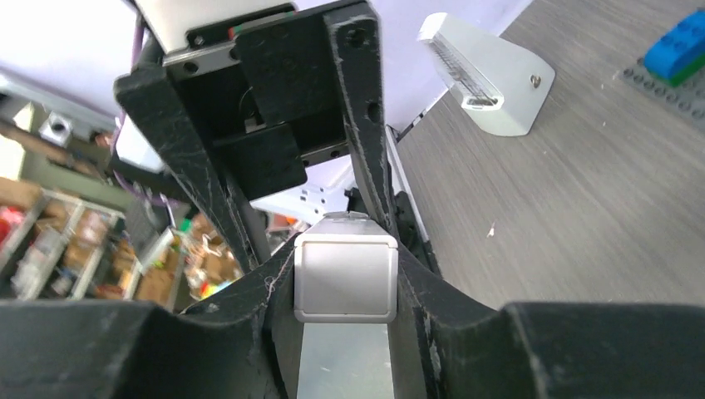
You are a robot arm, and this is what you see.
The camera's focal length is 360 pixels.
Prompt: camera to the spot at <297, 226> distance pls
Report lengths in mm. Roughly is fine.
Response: 931

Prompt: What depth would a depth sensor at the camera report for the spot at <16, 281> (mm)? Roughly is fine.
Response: 2955

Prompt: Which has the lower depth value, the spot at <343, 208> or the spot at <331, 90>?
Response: spot at <331, 90>

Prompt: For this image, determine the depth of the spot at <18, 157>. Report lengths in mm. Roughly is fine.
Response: 3299

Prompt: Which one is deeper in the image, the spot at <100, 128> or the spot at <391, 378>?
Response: spot at <100, 128>

